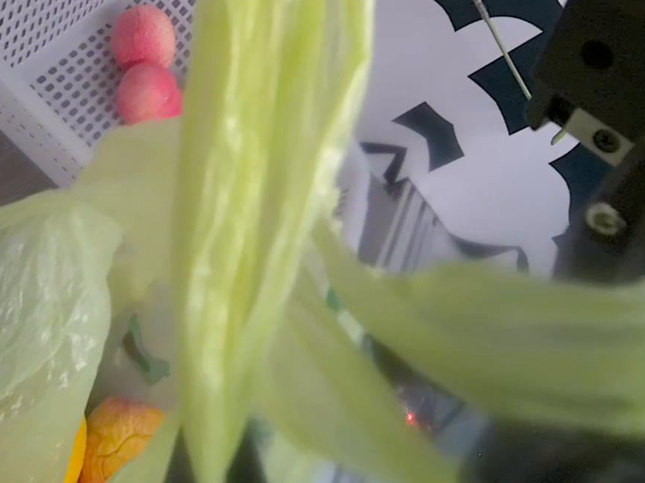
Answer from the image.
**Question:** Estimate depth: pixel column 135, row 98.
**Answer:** Somewhere near 0.403 m.

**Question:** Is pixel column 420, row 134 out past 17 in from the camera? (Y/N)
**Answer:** Y

